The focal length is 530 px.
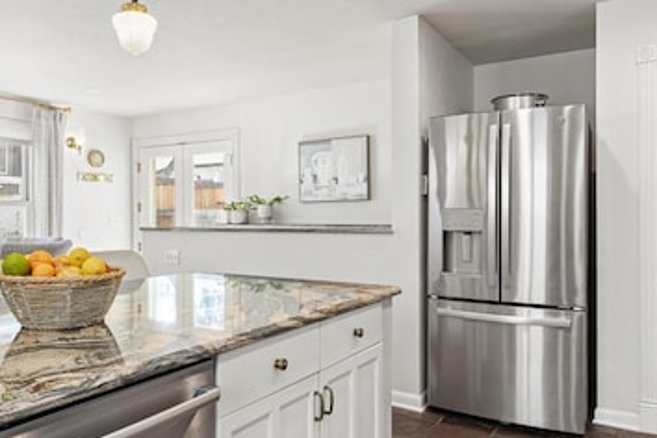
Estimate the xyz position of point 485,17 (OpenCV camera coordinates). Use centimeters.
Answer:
(96, -124, 330)

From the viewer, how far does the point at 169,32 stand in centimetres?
350

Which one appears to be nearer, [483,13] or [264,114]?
[483,13]

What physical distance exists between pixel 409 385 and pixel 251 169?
3.28 m

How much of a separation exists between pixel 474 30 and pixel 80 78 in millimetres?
3414

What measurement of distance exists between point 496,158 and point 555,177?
0.33 meters

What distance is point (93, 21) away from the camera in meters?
3.28

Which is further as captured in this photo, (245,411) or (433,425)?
(433,425)

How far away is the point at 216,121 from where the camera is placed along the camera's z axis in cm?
607

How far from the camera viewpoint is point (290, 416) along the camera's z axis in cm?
144

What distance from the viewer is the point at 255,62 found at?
14.1 feet

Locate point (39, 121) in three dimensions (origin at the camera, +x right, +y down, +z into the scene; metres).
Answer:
(-3.14, -1.06, 5.60)

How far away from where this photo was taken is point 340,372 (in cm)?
167

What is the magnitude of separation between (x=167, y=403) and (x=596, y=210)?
8.95ft

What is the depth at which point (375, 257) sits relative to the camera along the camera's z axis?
11.2ft

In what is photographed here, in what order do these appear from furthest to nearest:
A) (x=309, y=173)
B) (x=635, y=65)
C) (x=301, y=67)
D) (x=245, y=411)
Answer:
(x=309, y=173) > (x=301, y=67) > (x=635, y=65) > (x=245, y=411)

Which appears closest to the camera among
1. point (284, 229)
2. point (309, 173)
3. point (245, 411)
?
point (245, 411)

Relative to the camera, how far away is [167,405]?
3.48 ft

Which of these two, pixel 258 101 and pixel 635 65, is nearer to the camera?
pixel 635 65

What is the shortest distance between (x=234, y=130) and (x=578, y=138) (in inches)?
155

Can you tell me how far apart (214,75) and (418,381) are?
311 centimetres

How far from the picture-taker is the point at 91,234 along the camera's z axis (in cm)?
623

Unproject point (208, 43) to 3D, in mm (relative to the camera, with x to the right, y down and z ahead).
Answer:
(-871, -1266, 3773)
